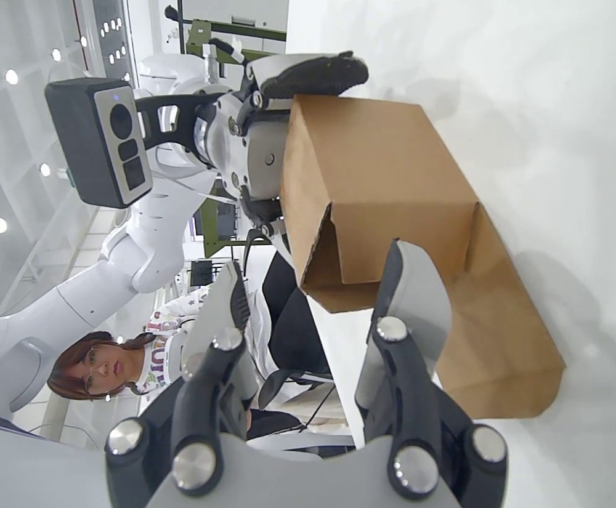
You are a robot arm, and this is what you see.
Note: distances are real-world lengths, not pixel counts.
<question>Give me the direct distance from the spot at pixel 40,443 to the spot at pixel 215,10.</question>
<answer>159.7 cm</answer>
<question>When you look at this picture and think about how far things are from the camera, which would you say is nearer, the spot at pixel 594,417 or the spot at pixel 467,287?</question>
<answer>The spot at pixel 594,417</answer>
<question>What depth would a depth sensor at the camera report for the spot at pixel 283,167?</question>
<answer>19.3 cm</answer>
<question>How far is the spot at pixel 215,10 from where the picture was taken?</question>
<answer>126.0 cm</answer>
